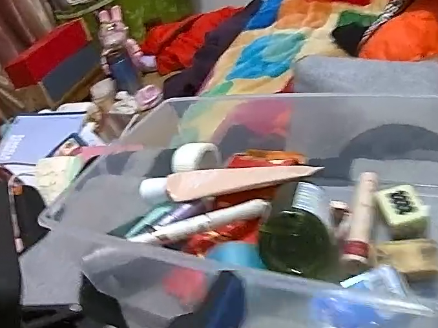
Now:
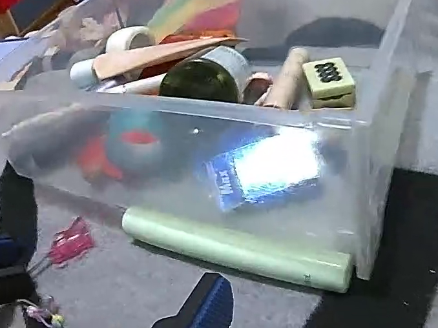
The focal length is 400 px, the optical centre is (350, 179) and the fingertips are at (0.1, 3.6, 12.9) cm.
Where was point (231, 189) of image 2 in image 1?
[334, 327]
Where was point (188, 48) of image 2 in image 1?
[266, 180]
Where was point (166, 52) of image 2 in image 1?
[243, 182]
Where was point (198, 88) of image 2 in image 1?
[294, 235]
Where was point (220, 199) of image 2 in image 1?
out of view
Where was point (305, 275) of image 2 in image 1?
out of view
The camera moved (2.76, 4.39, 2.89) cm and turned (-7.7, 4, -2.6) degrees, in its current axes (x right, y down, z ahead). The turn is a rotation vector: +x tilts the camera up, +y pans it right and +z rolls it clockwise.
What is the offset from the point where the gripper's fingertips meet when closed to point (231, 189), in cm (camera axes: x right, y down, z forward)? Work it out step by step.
Same point in image 1: (334, 327)
Lens distortion: too large to triangulate
Estimated depth: about 13.6 cm
Right of the camera: about -4.2 cm
Down from the camera: about 0.3 cm
Offset = (right, down, depth) - fingertips = (-4.2, 0.3, 13.6) - (0.1, 3.6, 12.9) = (-4.3, -3.3, 0.7) cm
Between the fingers? no
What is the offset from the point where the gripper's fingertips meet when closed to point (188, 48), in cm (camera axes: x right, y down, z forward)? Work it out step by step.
Same point in image 1: (266, 180)
Lens distortion: too large to triangulate
Estimated depth: about 22.4 cm
Right of the camera: about -10.0 cm
Down from the camera: about -8.2 cm
Offset = (right, down, depth) - fingertips = (-10.0, -8.2, 22.4) - (0.1, 3.6, 12.9) = (-10.1, -11.8, 9.5) cm
Between the fingers? no
